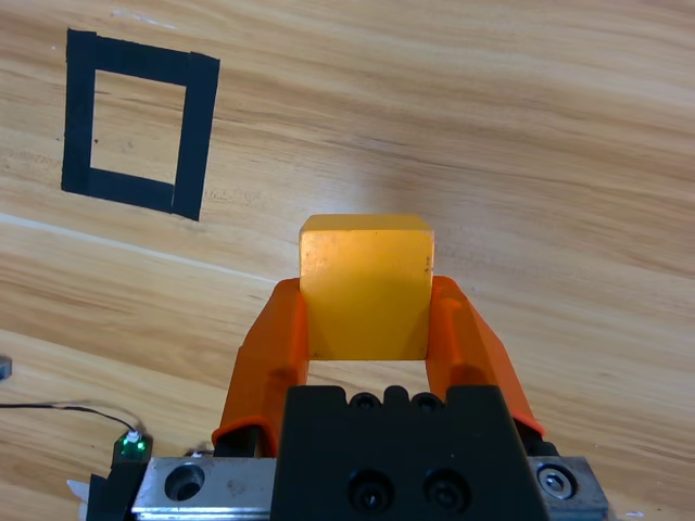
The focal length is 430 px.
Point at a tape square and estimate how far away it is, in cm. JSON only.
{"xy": [139, 122], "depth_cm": 27.4}
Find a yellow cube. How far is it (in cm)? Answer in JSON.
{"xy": [365, 284], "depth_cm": 13.1}
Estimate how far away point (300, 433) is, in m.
0.074
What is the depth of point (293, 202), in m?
0.273
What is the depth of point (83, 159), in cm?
28.5
